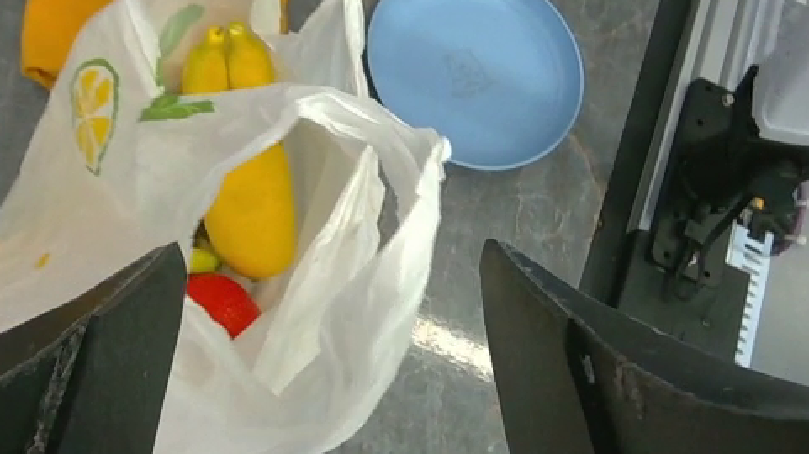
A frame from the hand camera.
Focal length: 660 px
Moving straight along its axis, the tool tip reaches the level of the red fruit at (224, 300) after 129 millimetres.
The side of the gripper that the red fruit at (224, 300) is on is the left.
